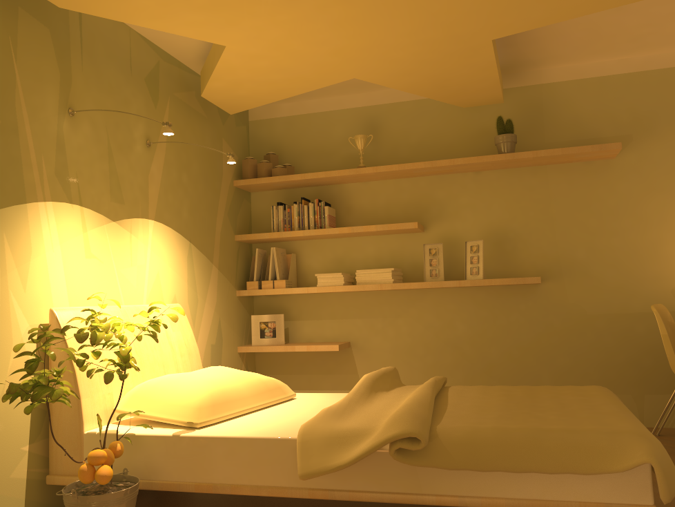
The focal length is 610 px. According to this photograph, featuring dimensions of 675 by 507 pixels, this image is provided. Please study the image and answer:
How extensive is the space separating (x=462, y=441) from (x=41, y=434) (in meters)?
1.73

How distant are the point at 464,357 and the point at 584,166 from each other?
1519 mm

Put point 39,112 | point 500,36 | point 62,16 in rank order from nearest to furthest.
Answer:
point 39,112 → point 62,16 → point 500,36

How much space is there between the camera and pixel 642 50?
3913mm

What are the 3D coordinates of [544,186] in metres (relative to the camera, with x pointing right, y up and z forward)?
(1.40, 0.45, 4.14)

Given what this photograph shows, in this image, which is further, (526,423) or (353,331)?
(353,331)

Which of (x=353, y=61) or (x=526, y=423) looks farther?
(x=353, y=61)

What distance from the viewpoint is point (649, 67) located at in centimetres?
400

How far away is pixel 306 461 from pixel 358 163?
277 centimetres

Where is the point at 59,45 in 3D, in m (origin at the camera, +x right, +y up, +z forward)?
(-1.27, 0.94, 2.79)

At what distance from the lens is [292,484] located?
7.31 ft

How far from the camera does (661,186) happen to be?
3932 mm

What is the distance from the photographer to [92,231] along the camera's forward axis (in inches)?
116

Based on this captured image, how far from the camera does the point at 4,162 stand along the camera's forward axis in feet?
8.04

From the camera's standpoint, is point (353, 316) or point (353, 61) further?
point (353, 316)

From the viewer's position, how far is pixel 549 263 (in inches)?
161

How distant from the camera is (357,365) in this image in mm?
4420

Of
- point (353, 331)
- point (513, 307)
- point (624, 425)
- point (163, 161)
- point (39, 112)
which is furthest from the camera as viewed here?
point (353, 331)

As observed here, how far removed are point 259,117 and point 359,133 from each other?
828 millimetres

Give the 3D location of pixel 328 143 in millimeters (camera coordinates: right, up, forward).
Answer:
(-65, 826, 4590)

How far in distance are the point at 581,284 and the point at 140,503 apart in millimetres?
2948

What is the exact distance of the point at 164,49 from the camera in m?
3.64

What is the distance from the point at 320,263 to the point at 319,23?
206 centimetres
